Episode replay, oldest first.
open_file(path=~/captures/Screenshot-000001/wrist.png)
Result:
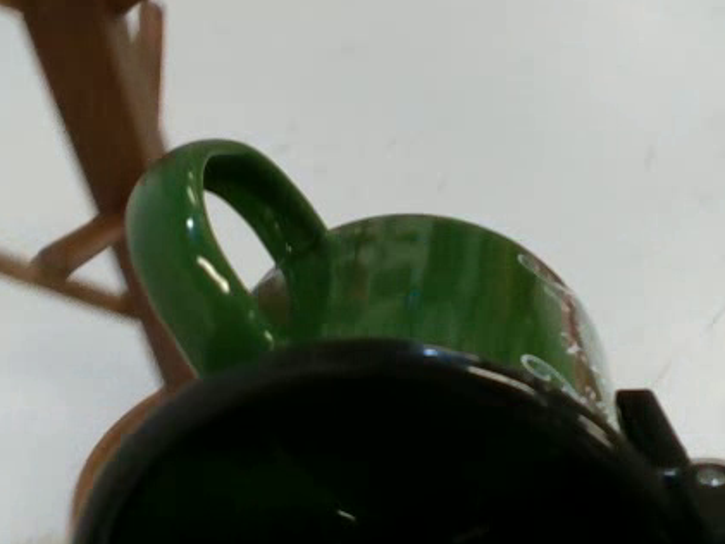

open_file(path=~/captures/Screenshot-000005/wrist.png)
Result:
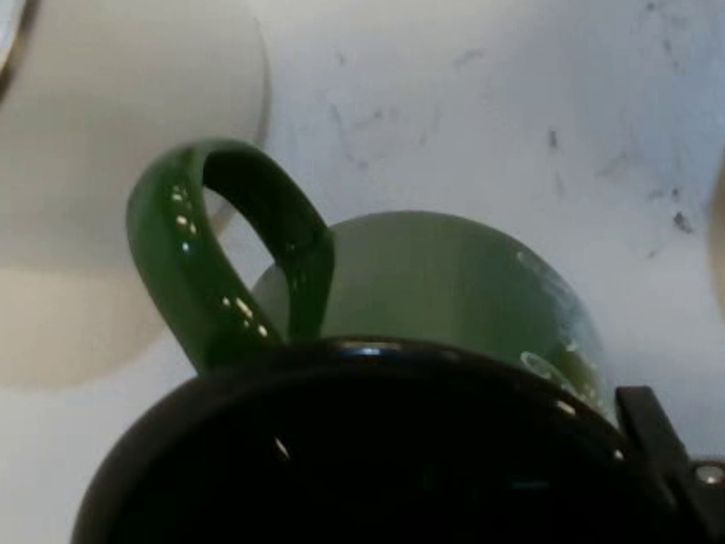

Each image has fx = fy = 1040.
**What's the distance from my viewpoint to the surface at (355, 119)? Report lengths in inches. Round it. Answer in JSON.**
{"estimate_in": 11}

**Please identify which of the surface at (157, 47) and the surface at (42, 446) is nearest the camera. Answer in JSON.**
{"estimate": "surface at (157, 47)"}

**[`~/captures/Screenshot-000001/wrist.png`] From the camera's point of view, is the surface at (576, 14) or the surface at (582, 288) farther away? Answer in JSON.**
{"estimate": "surface at (576, 14)"}

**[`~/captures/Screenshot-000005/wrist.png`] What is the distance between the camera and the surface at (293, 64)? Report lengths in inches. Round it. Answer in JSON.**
{"estimate_in": 11}

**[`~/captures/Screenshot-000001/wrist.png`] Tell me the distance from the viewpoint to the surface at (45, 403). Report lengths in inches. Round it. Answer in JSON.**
{"estimate_in": 22}

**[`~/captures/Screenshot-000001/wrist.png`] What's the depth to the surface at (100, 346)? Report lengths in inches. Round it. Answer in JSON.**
{"estimate_in": 23}

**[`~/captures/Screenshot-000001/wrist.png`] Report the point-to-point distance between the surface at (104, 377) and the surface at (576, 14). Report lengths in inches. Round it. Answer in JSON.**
{"estimate_in": 17}

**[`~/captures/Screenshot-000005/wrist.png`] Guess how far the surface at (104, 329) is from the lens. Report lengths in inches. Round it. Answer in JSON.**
{"estimate_in": 12}

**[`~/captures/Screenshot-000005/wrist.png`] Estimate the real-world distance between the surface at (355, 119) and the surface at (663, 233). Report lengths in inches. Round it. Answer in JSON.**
{"estimate_in": 3}

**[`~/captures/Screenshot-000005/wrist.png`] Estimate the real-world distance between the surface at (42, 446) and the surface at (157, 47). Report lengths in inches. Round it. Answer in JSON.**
{"estimate_in": 5}

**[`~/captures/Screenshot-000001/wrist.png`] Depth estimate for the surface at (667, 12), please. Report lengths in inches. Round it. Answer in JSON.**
{"estimate_in": 30}

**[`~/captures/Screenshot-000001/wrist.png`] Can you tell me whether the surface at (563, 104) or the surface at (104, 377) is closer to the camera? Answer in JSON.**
{"estimate": "surface at (104, 377)"}

